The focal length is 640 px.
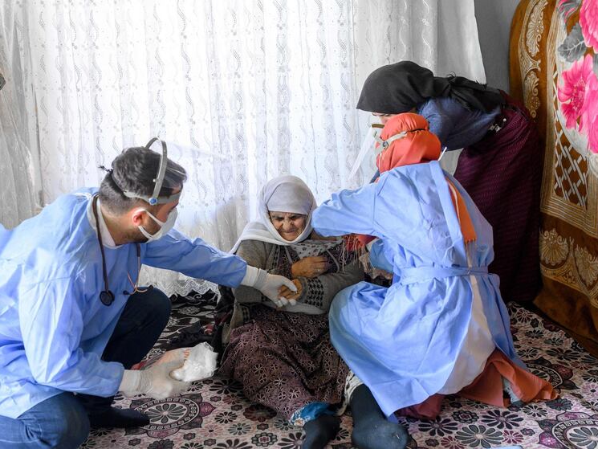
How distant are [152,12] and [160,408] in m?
1.69

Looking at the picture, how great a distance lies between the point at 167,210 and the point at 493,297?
1.06 m

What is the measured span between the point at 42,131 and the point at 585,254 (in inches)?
93.8

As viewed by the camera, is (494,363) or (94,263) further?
(494,363)

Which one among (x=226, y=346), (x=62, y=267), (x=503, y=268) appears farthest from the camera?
(x=503, y=268)

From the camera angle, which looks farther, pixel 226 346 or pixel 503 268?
pixel 503 268

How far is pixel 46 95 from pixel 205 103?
71 centimetres

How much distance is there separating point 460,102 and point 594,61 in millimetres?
500

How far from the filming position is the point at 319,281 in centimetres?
234

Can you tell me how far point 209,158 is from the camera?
2.92m

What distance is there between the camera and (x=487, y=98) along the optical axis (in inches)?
103

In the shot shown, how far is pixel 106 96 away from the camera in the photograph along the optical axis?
2.88 meters

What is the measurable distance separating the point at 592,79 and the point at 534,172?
19.0 inches

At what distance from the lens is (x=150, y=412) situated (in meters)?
2.10

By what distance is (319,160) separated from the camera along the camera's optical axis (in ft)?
9.85

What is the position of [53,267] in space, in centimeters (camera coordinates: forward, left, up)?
(159, 61, -11)

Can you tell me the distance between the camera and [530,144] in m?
2.68

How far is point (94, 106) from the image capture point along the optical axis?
9.40 ft

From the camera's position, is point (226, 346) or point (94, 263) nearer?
point (94, 263)

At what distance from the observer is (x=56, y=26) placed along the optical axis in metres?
2.81

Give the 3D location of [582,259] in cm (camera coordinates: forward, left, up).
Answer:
(253, -112, -14)

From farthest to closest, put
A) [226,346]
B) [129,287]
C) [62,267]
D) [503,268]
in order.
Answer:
[503,268]
[226,346]
[129,287]
[62,267]

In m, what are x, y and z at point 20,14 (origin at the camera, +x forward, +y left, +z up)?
(2.81, 1.23, 0.93)
